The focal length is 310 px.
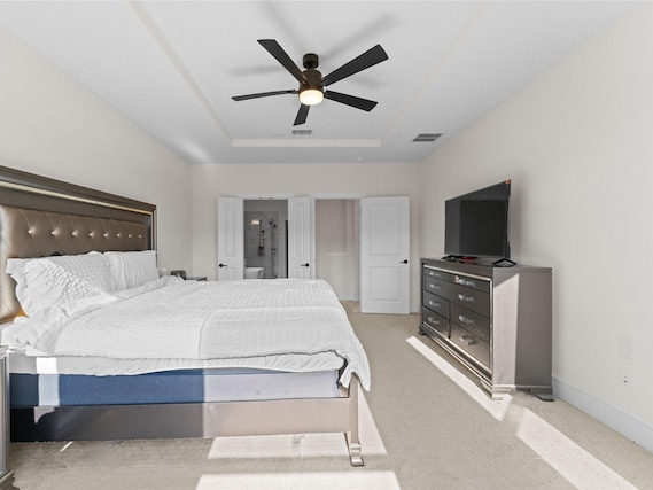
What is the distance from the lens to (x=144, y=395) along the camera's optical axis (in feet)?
5.57

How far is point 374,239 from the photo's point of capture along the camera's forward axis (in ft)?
18.0

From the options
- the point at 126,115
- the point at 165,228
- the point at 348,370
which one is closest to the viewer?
the point at 348,370

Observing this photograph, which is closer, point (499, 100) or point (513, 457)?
point (513, 457)

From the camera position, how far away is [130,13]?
1862mm

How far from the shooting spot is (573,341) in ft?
8.05

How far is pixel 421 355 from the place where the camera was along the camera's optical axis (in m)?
3.43

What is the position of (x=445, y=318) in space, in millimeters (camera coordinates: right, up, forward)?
(1286, -797, 3464)

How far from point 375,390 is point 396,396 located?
0.17m

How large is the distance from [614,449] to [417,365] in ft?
4.78

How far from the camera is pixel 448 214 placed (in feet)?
13.0

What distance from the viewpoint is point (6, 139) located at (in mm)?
1966

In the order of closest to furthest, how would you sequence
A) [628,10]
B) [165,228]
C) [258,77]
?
[628,10] < [258,77] < [165,228]

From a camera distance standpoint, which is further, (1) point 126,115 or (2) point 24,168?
(1) point 126,115

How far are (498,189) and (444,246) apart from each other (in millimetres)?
1350

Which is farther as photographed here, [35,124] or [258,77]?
[258,77]

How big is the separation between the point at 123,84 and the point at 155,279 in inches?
73.8

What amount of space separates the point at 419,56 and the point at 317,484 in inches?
118

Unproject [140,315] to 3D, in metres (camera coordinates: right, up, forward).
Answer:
(-1.11, -0.42, 1.82)

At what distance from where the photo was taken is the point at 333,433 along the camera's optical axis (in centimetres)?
189

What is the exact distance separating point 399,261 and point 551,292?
9.55 ft

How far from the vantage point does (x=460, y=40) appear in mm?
2293

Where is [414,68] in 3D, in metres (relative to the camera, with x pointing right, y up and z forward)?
(0.75, 1.52, 2.74)
